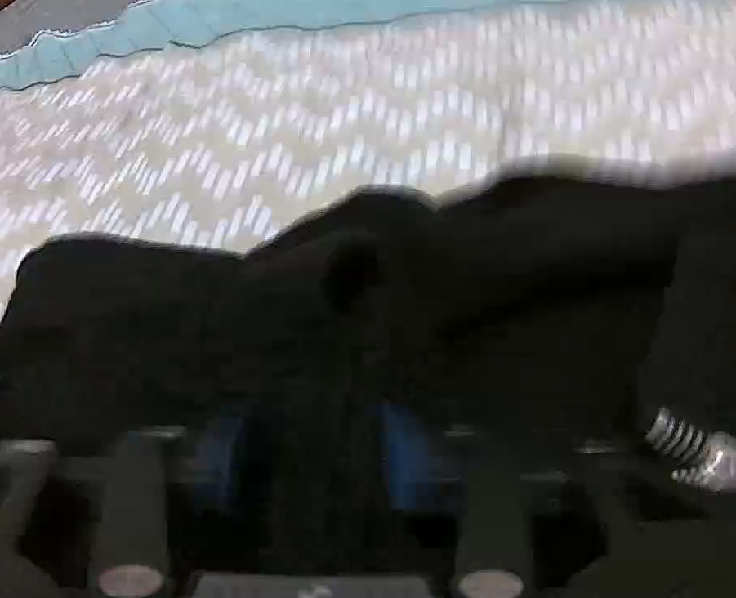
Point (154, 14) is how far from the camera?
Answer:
About 408 millimeters.
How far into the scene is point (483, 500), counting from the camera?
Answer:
About 76 millimeters.
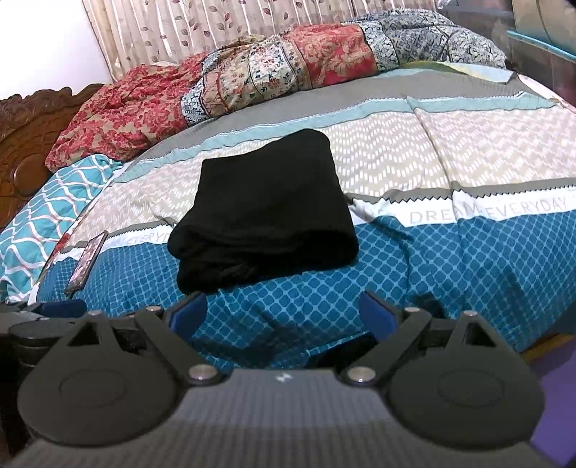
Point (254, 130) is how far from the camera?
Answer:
About 615 millimeters.
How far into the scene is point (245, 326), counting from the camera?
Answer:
About 253 millimeters.
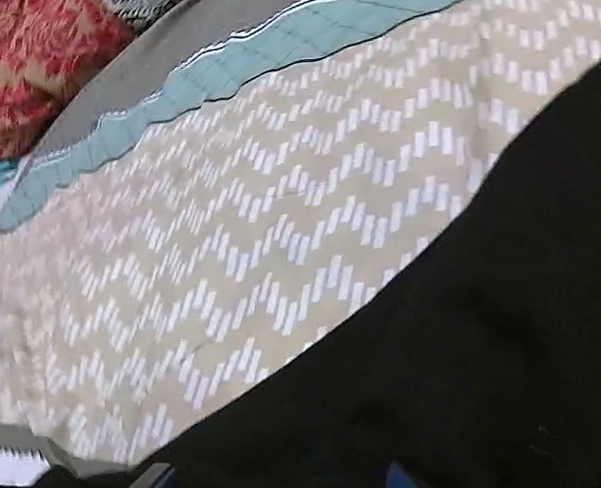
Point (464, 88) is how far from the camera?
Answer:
About 266 millimeters.
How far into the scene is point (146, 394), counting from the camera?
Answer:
About 277 millimeters.
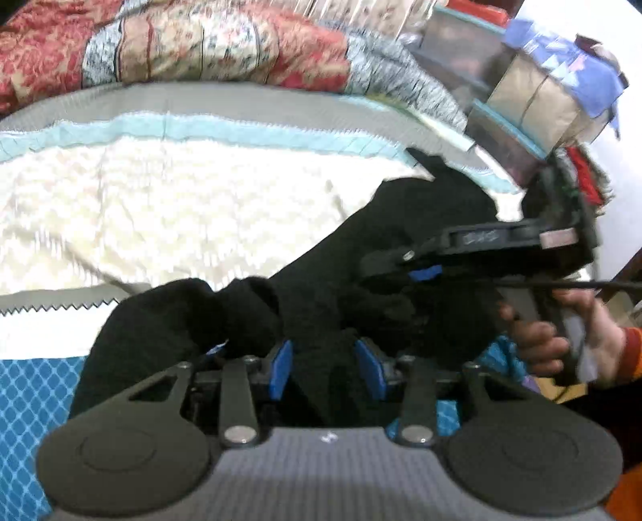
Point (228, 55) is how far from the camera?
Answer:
About 466 millimeters.
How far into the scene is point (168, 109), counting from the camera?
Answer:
About 383 millimeters.
